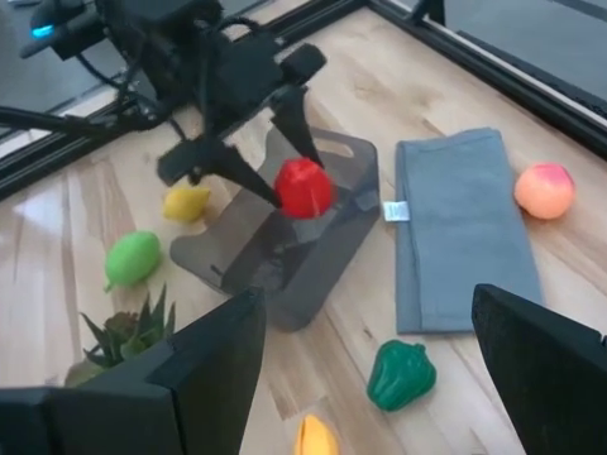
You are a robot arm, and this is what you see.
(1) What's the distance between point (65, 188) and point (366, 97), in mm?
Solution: They're about 481 millimeters apart.
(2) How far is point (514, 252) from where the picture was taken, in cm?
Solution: I'd say 35.8 centimeters.
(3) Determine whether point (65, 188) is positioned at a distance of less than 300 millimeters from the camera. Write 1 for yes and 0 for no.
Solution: 0
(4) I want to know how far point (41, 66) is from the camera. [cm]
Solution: Roughly 316.1 centimeters.
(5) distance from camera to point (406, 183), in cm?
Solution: Estimated at 44.5 centimeters.
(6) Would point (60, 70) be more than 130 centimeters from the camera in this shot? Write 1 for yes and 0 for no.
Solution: 1
